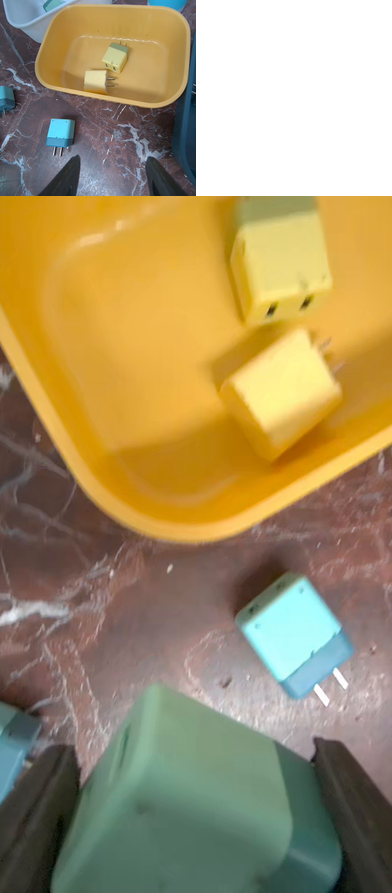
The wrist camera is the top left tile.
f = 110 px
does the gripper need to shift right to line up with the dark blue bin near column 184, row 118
yes

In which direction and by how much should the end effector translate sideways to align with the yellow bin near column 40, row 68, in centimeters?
Something like 12.8 centimeters left.

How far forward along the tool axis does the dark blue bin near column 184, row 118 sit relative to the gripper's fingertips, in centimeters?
5.1 centimeters in the pointing direction.

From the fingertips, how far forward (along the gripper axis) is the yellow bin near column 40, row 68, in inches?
Approximately 5.2 inches.

